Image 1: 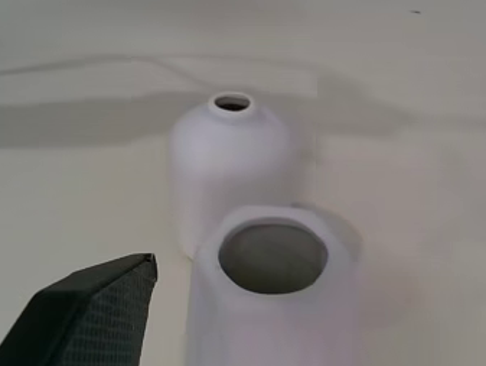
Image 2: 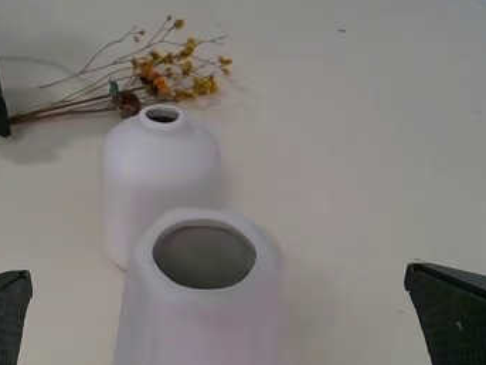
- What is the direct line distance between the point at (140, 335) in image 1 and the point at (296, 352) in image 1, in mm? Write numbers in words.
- Seventy-three millimetres
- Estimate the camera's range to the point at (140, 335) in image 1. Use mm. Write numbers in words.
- Ninety-six millimetres
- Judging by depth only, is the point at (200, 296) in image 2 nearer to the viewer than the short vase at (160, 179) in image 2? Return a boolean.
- True
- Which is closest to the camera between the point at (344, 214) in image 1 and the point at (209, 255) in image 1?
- The point at (209, 255) in image 1
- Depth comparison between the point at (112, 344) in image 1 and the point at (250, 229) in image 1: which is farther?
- The point at (250, 229) in image 1
